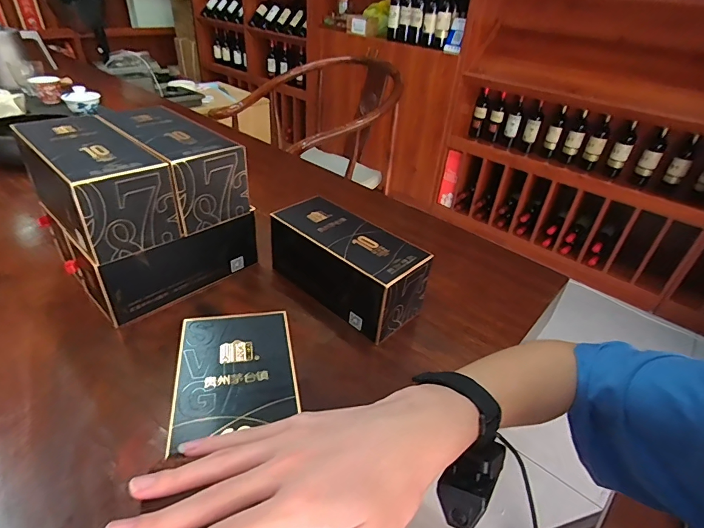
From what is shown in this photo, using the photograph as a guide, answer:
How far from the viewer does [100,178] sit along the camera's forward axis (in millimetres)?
386

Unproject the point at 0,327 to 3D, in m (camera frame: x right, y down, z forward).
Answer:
(-0.414, 0.075, 0.471)

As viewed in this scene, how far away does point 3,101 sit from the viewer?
1018mm

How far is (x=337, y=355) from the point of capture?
470 millimetres

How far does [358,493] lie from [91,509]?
0.241 m

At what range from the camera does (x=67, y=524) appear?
0.307 metres

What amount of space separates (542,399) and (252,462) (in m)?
0.262

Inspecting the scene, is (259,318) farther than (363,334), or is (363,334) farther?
(363,334)

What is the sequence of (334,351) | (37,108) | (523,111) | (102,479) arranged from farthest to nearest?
(523,111), (37,108), (334,351), (102,479)

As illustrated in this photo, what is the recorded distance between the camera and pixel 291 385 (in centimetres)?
32.1

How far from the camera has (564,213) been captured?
2.440 meters

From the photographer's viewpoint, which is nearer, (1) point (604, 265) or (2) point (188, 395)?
(2) point (188, 395)

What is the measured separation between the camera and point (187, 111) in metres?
1.148

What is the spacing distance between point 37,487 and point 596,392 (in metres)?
0.478

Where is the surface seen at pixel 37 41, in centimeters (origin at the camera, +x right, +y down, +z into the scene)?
(-100.7, -71.2, 128.2)

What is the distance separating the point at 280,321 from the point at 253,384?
0.239 feet

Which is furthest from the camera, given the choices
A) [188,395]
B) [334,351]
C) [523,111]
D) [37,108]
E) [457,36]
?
[523,111]

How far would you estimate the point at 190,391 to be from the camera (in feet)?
1.011

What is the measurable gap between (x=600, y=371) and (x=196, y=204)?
0.457 meters

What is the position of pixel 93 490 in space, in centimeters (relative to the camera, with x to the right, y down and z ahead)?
(-21.3, 18.6, 32.9)

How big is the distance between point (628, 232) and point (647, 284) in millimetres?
322

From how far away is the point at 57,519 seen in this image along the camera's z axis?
1.012 ft

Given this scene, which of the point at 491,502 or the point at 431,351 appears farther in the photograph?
the point at 491,502
